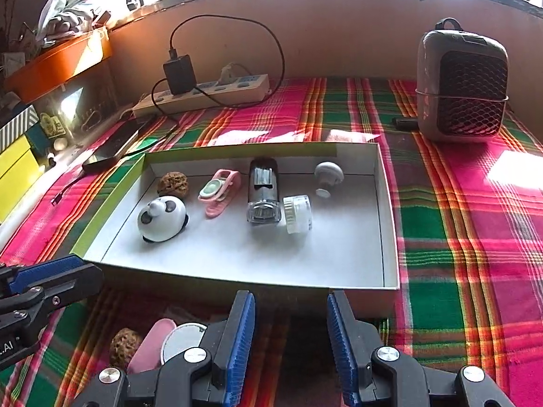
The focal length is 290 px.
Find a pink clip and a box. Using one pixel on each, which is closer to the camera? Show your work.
Pink clip: at (218, 199), depth ≈ 24.1 cm
Box: at (348, 252), depth ≈ 20.2 cm
Depths: 20.2 < 24.1
Closer to the camera: box
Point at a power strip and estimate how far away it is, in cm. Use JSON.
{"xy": [249, 88], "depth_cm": 41.2}
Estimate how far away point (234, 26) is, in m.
0.443
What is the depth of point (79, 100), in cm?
44.3
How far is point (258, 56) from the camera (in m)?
0.482
